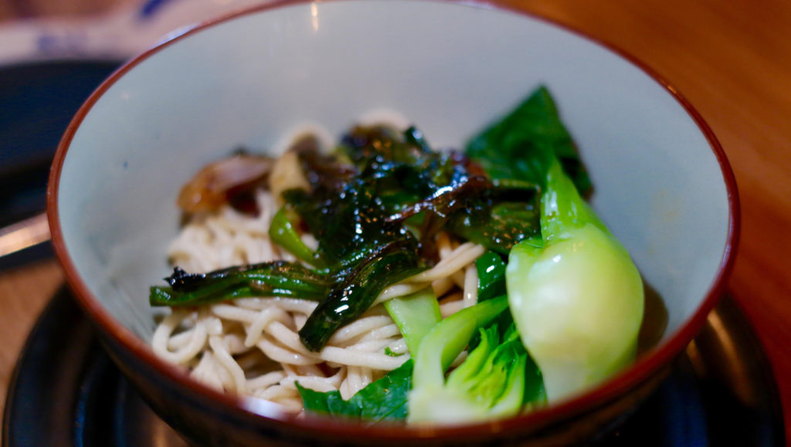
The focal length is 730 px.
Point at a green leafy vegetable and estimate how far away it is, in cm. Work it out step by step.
Position in the image: (572, 293)
Opposite edges: (556, 160), (585, 386)
Size in pixels = √((585 - 556)² + (386 - 160)²) = 228 px
Physical size ≈ 5.0 cm
Distance = focal length · physical size / size in pixels = 730 · 5.0 / 228 = 16.0 cm
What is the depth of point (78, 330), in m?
0.20
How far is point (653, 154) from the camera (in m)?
0.20
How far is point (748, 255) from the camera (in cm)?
23.2
